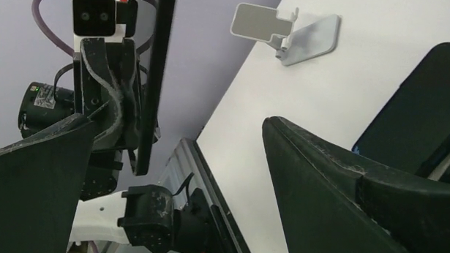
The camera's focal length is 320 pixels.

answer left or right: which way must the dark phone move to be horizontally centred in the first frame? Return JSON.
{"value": "left"}
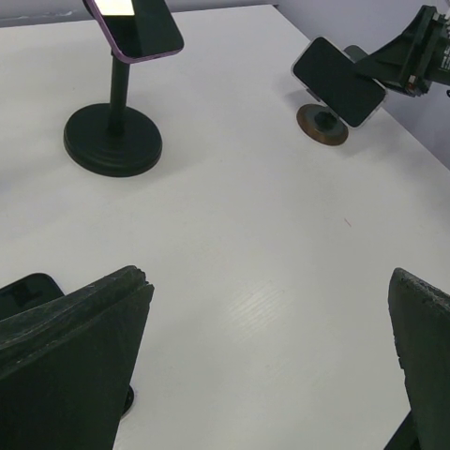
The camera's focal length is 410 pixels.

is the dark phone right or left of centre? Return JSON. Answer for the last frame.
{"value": "left"}
